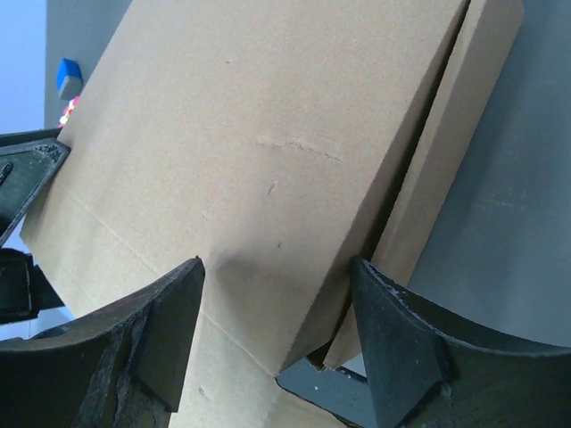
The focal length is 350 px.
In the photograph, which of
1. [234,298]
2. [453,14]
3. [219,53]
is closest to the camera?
[453,14]

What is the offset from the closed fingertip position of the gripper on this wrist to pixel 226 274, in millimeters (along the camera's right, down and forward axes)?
(-22, 5, 4)

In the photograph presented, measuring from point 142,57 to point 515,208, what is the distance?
9.34 inches

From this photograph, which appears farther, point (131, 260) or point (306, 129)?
point (131, 260)

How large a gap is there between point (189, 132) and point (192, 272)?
0.288 feet

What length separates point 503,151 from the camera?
0.17 meters

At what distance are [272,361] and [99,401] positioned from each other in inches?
3.02

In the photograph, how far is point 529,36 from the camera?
0.536 feet

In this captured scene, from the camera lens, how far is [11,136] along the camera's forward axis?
272 millimetres

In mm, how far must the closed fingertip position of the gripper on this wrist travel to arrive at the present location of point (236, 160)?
52

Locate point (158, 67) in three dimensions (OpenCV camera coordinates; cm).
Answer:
(-7.9, -9.3, 21.5)

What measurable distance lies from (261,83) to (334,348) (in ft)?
0.40

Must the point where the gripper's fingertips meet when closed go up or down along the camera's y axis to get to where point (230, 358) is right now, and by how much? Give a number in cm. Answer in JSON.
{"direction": "down", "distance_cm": 3.8}

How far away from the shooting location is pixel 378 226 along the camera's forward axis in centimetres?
14.0

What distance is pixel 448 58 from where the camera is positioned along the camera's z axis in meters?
0.13

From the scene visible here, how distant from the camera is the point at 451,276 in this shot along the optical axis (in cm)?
18.8

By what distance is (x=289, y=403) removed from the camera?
0.13 m

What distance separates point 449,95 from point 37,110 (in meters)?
0.79

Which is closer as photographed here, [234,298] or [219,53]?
[234,298]

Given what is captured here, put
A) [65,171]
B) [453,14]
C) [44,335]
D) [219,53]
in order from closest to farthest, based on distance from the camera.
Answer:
[44,335] < [453,14] < [219,53] < [65,171]

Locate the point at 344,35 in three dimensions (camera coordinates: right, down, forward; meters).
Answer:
(0.025, -0.076, 0.144)

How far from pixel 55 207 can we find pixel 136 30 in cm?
14.0

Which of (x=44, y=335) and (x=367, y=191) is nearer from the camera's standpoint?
(x=44, y=335)

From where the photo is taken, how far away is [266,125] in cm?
15.7

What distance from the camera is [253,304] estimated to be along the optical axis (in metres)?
0.14

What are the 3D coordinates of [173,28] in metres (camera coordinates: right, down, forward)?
(-0.070, -0.118, 0.215)

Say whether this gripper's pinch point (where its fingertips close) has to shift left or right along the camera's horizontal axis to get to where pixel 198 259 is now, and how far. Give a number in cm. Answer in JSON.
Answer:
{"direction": "left", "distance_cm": 3.1}
